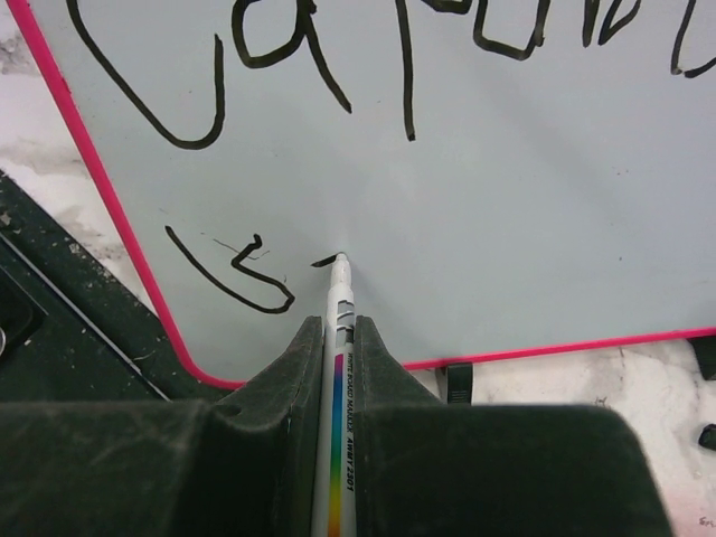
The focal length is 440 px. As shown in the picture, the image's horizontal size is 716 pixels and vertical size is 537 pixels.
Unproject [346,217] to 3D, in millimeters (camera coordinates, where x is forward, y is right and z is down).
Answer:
(179, -6, -22)

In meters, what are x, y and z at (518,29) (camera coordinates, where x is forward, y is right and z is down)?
(0.143, 0.052, -0.080)

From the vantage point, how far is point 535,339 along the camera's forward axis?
0.750ft

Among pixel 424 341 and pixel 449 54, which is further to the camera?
pixel 424 341

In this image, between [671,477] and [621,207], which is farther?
[671,477]

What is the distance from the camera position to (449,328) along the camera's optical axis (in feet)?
0.72

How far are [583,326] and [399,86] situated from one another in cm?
15.6

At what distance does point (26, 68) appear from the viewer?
13.43 inches

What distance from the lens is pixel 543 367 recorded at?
25.0 cm

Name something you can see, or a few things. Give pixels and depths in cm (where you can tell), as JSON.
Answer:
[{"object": "white marker", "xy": [339, 380]}, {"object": "short black stroke", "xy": [327, 261], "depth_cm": 19.0}]

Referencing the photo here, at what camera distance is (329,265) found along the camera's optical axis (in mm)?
192

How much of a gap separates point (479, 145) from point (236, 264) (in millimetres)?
110

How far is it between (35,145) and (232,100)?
0.26 metres

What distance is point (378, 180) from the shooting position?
170 millimetres

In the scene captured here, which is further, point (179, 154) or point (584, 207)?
point (584, 207)

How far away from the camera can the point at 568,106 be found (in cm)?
15.9

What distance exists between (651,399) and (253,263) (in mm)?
228

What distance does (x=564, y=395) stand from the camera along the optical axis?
0.24 m
